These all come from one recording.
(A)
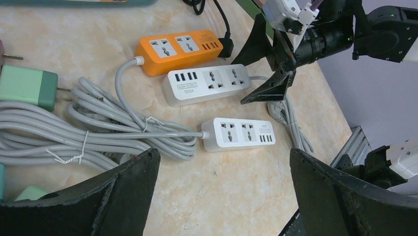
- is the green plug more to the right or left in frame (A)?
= left
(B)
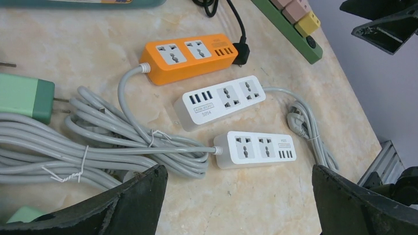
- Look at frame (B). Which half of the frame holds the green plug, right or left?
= left
